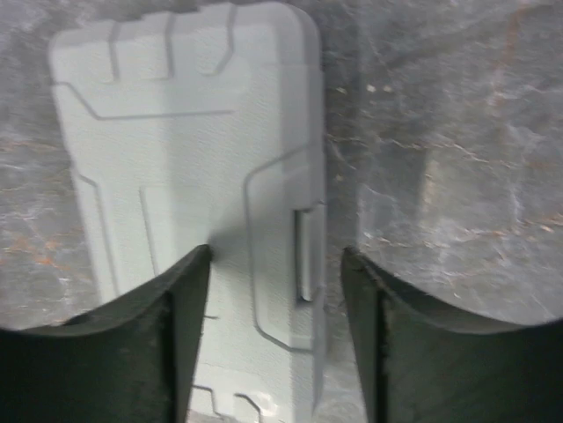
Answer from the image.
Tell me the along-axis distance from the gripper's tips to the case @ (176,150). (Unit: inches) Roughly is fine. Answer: roughly 1 in
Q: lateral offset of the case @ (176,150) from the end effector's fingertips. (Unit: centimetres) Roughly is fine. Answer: left: 4 cm
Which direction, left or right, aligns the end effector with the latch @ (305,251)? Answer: right
